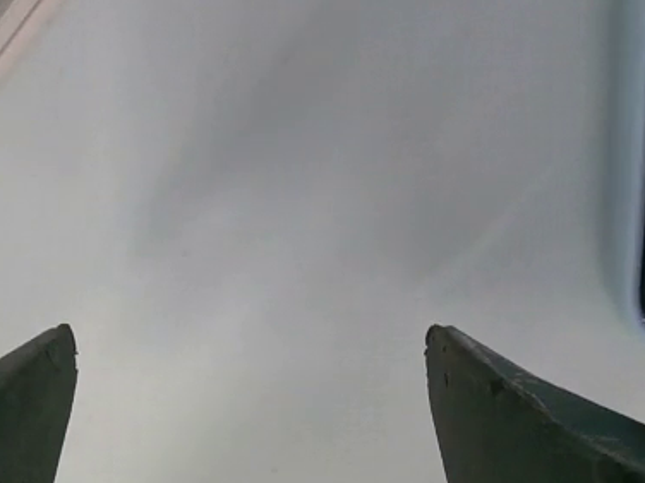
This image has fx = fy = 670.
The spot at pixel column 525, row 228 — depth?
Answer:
15.7 centimeters
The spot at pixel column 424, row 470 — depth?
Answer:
17.6 centimeters
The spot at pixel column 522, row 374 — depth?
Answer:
11.4 centimeters
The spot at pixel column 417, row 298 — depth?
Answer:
16.5 centimeters
